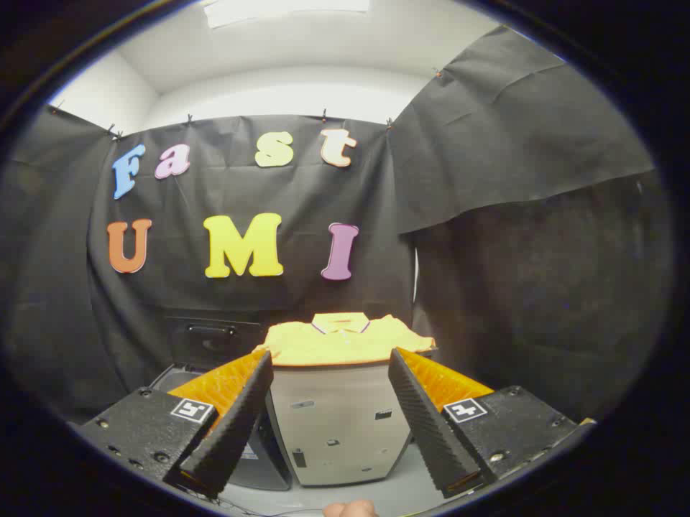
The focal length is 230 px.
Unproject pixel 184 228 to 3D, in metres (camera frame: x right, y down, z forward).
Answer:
(-0.764, -0.168, 0.903)

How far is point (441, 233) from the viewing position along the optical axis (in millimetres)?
877

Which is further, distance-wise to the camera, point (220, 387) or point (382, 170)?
point (382, 170)

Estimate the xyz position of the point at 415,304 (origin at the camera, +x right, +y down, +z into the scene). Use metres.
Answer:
(0.336, 0.246, 1.042)

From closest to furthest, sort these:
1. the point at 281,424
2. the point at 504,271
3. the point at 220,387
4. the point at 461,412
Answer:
the point at 461,412 < the point at 220,387 < the point at 281,424 < the point at 504,271

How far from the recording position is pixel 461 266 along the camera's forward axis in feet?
2.547

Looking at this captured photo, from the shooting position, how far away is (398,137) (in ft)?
3.483

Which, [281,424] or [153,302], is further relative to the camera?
[153,302]

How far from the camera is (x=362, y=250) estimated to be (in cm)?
111.8

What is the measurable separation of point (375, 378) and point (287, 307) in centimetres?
67.6

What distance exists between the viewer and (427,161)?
837mm

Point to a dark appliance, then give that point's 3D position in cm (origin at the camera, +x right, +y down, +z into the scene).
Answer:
(205, 344), at (-46.3, 33.1, 62.1)

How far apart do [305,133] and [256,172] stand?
0.388 m

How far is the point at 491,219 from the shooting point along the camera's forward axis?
0.623 meters

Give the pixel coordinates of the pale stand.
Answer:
[338,424]

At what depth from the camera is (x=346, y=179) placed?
1.122 m

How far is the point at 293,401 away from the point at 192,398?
0.463 m

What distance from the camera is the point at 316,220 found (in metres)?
1.067

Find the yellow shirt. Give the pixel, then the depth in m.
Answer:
(345, 339), 0.543 m

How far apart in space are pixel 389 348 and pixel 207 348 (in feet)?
1.942
